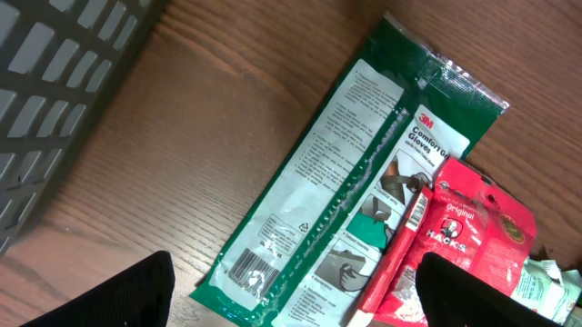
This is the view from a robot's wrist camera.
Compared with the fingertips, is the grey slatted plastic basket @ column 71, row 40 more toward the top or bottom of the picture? top
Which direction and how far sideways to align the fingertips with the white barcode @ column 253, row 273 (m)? left 0.034 metres
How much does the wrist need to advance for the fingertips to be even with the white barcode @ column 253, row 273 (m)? 0.119 metres
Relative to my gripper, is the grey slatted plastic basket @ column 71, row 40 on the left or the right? left
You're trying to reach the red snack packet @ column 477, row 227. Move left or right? right
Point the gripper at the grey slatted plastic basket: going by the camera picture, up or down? up
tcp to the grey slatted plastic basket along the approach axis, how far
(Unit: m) 0.102 metres
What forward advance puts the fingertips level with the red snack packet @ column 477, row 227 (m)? 0.128 metres
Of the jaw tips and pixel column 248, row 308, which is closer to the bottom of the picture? pixel column 248, row 308
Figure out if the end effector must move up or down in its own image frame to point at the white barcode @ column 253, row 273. down
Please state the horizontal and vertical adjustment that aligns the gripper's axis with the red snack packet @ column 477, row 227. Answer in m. right 0.157 metres, down 0.085 metres
